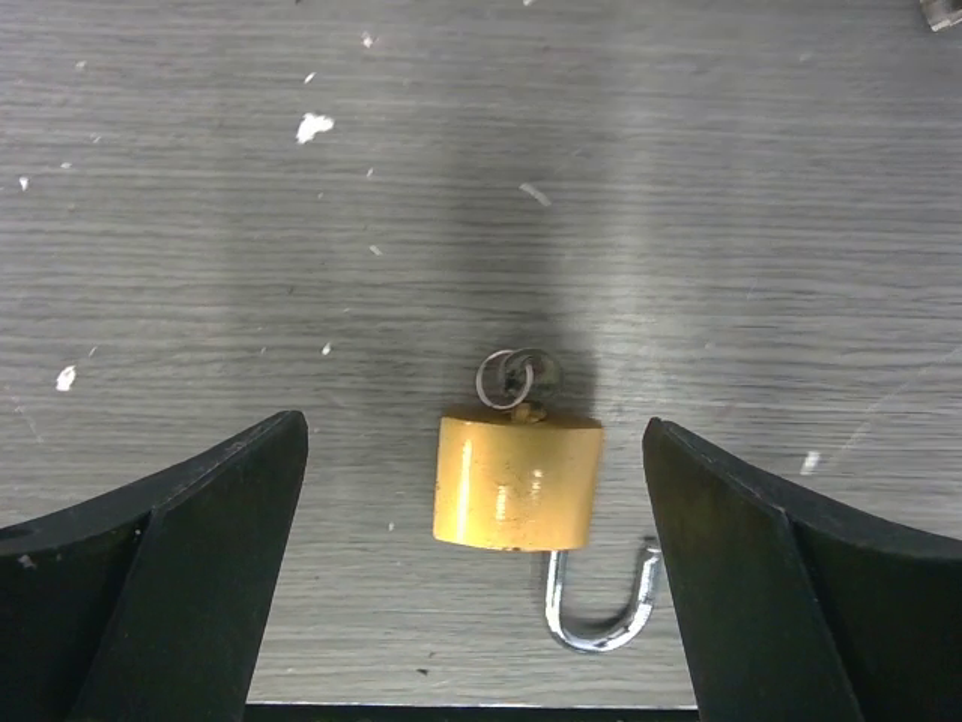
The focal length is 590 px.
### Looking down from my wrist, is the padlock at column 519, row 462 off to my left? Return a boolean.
False

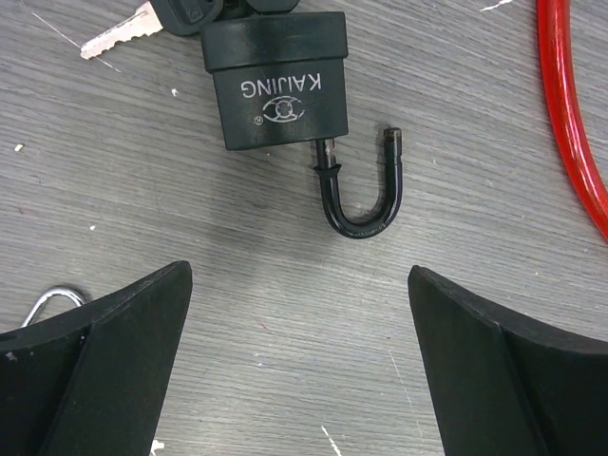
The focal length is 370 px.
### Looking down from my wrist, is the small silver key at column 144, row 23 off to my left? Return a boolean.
True

